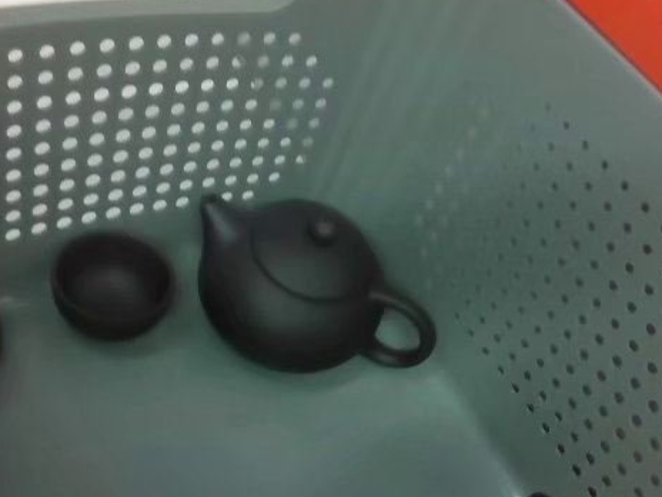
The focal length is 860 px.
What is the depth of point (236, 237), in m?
0.355
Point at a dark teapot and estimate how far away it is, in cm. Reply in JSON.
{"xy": [294, 290], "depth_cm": 34.8}
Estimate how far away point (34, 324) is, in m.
0.348
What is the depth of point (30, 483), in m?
0.311
